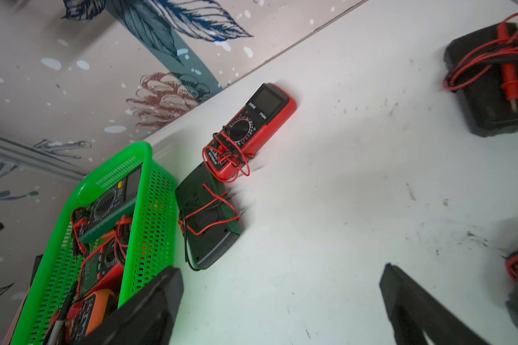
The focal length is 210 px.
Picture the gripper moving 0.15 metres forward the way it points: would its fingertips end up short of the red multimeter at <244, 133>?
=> yes
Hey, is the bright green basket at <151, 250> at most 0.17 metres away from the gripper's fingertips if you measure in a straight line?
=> no
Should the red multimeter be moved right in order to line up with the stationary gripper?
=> yes
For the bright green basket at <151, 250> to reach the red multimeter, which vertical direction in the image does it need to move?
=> up
